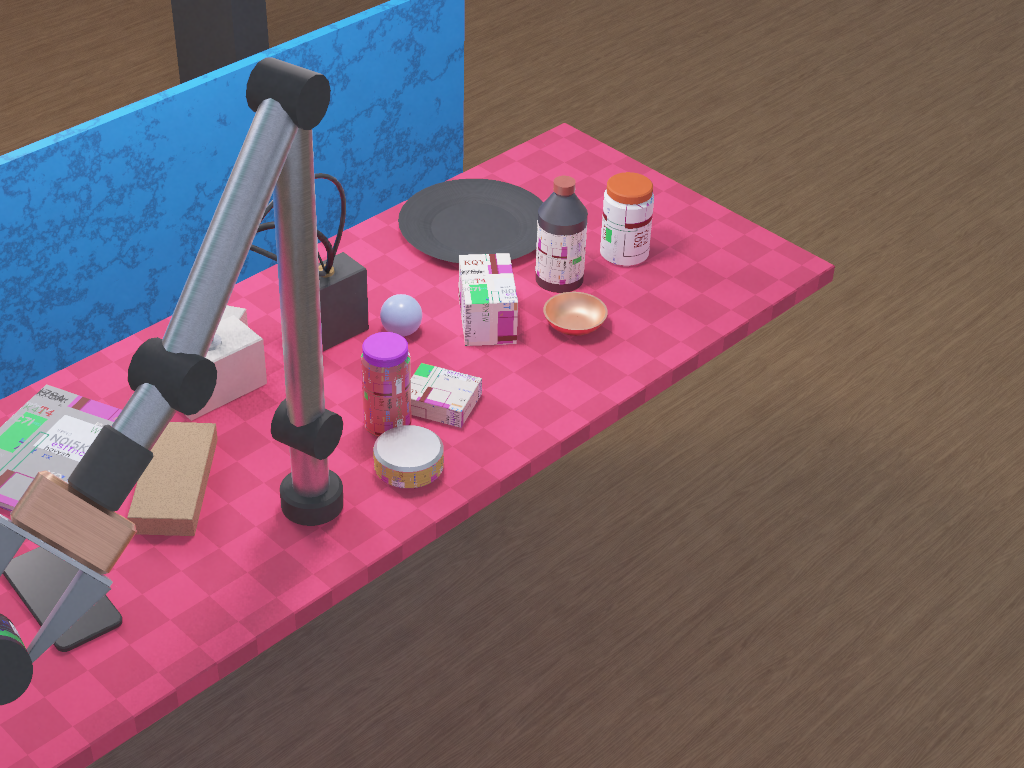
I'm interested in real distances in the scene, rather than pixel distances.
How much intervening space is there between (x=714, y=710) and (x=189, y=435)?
1.270m

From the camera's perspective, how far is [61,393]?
2.100 m

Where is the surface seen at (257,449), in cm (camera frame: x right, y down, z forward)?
(-31.4, 8.1, 204.4)

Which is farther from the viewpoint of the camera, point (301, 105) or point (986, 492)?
point (986, 492)

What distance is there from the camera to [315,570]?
1.886 m

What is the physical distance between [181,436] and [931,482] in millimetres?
1865

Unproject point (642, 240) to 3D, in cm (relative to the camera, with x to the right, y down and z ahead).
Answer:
(18.5, -20.3, 234.1)

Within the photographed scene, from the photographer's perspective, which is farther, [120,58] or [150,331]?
[120,58]

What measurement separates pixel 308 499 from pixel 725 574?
55.78 inches

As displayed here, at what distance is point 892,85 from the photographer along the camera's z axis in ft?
15.324

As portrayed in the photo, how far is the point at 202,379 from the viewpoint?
5.083ft

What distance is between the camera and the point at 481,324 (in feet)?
7.198

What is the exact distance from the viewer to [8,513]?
6.382ft

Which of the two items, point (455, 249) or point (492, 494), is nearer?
point (492, 494)

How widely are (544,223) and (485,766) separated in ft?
3.374

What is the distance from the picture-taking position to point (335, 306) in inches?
85.34

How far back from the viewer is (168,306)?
8.502 feet
